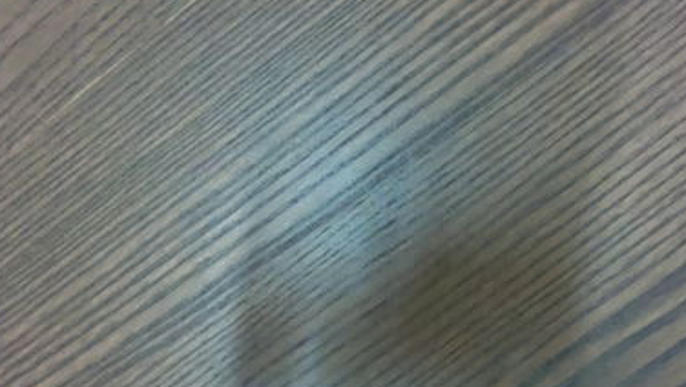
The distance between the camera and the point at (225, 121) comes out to 8 inches.
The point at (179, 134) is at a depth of 8 inches.
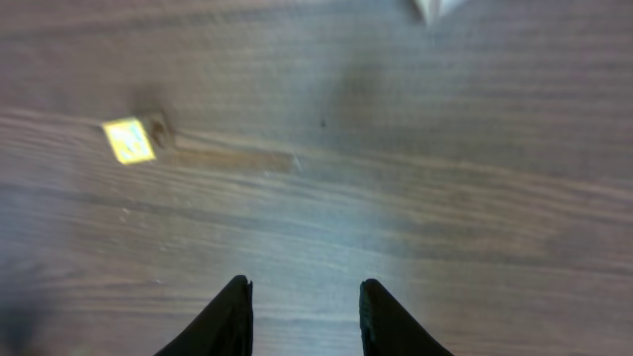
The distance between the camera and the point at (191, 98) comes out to 10 inches.
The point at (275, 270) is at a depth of 12 inches.
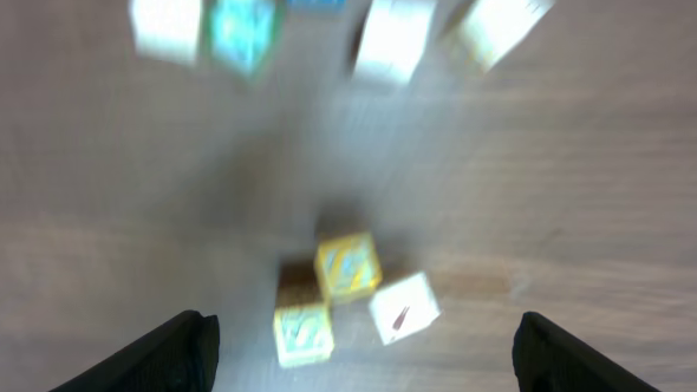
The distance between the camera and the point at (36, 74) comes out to 8 inches.
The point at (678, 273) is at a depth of 11 inches.
